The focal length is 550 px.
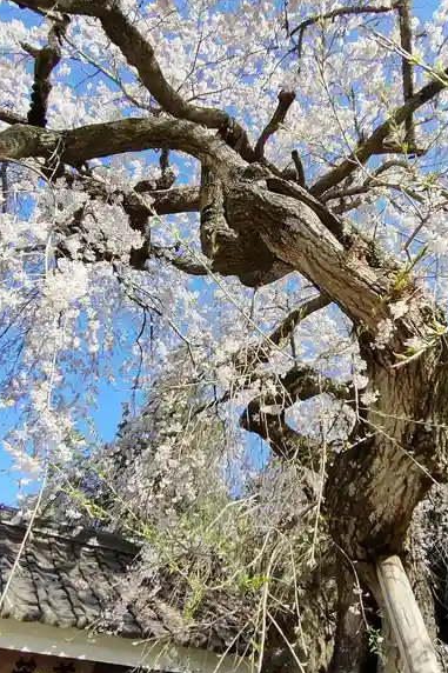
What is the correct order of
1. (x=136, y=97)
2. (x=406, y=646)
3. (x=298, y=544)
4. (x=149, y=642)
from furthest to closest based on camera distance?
(x=136, y=97) → (x=149, y=642) → (x=298, y=544) → (x=406, y=646)

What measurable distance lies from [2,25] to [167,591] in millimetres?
4760

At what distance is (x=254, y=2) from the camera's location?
381 cm

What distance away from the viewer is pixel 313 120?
482 centimetres

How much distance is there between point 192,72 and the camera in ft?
15.1

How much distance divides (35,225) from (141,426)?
242 centimetres

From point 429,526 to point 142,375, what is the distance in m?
2.45

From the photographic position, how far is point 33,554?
4.35 metres

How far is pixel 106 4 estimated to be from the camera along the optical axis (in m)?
2.96

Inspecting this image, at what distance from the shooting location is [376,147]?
3639 millimetres

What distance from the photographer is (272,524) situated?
117 inches

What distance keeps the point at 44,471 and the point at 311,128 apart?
3.88m

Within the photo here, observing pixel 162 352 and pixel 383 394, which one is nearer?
pixel 383 394

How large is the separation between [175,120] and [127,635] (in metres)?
3.32

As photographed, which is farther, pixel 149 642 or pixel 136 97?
pixel 136 97

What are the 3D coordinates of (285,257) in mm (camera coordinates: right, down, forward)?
(291, -377, 2605)

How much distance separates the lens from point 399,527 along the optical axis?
243cm

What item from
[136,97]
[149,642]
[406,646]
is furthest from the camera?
[136,97]

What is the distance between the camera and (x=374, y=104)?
4.48 metres

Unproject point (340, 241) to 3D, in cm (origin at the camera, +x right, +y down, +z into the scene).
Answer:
(54, -44, 253)

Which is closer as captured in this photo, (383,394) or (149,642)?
(383,394)

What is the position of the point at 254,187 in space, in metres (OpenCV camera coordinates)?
(0.15, -0.73, 2.69)

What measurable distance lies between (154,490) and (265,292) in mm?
1880
